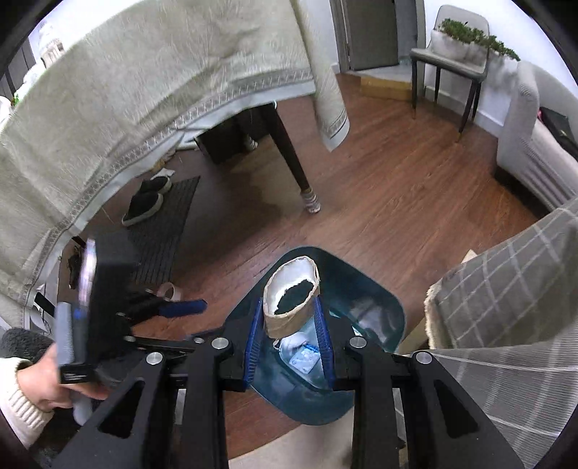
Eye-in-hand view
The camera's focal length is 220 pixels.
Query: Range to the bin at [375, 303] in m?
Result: 0.340
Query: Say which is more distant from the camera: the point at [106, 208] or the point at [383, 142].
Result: point at [106, 208]
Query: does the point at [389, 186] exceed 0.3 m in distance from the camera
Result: Yep.
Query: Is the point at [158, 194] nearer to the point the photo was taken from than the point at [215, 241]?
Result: Nope.
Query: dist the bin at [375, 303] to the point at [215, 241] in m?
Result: 0.603
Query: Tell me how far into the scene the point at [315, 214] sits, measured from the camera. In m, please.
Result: 0.748
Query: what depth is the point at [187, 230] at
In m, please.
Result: 0.832
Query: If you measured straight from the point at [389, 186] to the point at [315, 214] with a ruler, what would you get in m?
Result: 0.312
